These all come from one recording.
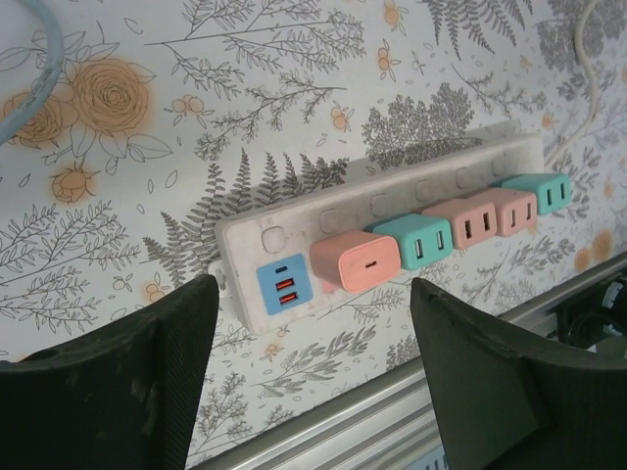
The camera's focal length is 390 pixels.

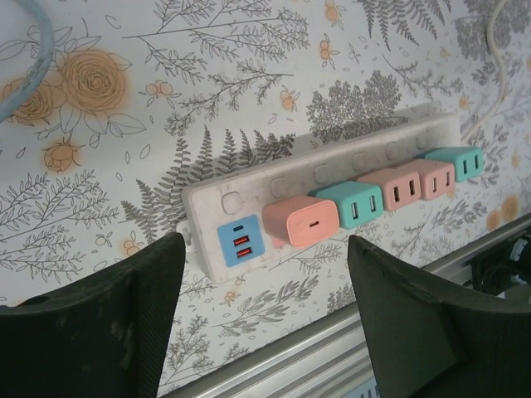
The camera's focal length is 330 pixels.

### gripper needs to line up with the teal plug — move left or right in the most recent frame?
right

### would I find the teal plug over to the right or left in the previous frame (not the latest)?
right

